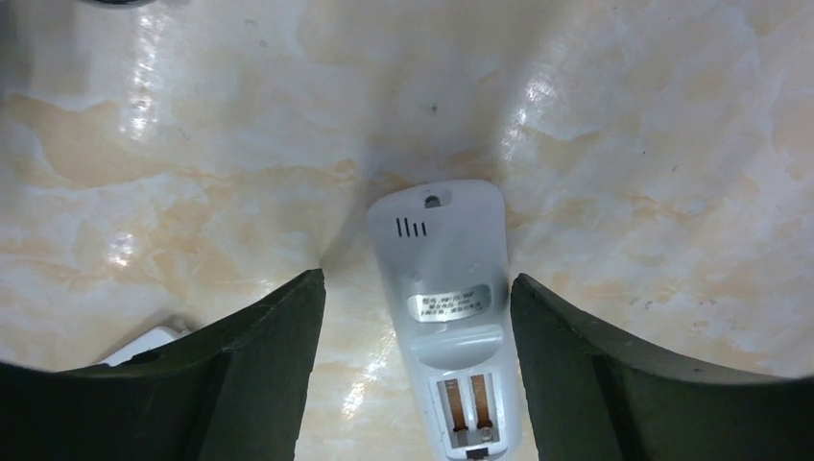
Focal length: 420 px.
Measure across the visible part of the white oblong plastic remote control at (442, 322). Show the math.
True size ≈ 4.1 cm
Endpoints: (393, 326), (509, 317)
Apparent size = √((509 − 393)² + (326 − 317)²) = 116 px
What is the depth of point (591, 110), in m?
0.13
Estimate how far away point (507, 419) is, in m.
0.18
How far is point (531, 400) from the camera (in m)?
0.12
